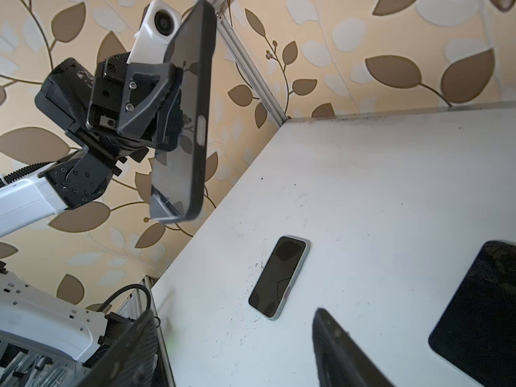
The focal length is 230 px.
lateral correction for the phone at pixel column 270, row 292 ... right
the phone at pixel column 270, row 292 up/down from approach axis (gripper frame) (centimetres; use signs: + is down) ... 26.6
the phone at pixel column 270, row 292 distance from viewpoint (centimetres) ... 43.1
